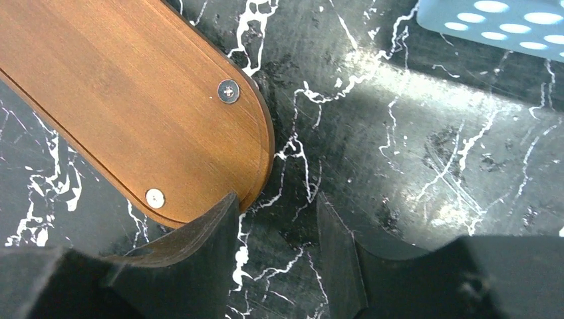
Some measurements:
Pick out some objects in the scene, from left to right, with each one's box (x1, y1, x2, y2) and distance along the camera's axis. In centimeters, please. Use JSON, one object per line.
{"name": "brown wooden board", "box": [0, 0, 274, 227], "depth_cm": 15.2}
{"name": "white button", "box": [146, 189, 165, 209], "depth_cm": 16.4}
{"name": "black button", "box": [217, 79, 239, 104], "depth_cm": 14.3}
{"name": "light blue plastic basket", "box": [417, 0, 564, 62], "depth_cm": 9.3}
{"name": "white button", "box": [444, 22, 468, 31], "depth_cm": 11.8}
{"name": "white button", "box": [457, 13, 486, 23], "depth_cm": 10.1}
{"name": "white button", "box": [482, 32, 507, 41], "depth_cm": 11.5}
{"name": "white button", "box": [499, 24, 531, 34], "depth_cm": 9.8}
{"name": "white button", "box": [519, 42, 547, 50], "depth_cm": 11.3}
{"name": "white button", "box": [524, 12, 564, 25], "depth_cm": 8.3}

